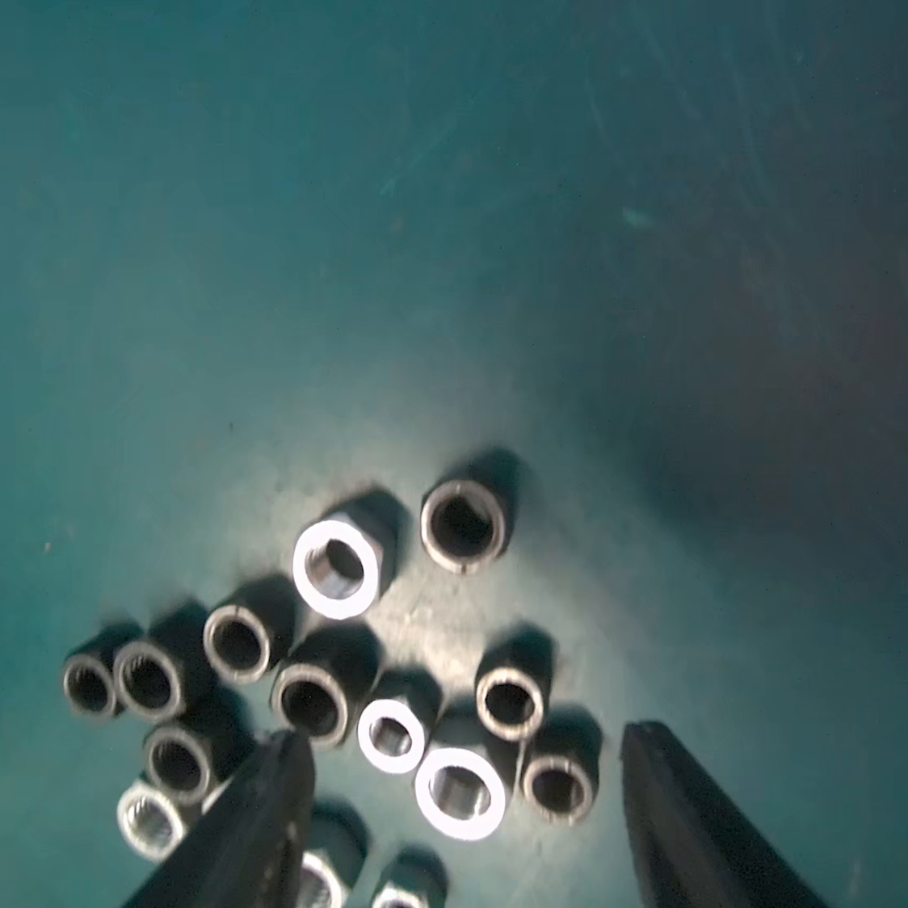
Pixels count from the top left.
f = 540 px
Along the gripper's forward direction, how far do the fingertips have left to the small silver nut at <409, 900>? 2.5 cm ahead.
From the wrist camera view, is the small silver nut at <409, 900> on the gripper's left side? yes
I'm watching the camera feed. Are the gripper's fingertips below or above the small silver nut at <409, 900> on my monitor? The gripper's fingertips appear above the small silver nut at <409, 900> in the picture.
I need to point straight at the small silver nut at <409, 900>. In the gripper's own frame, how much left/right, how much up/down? It's 1.7 cm to the left and 8.2 cm down.
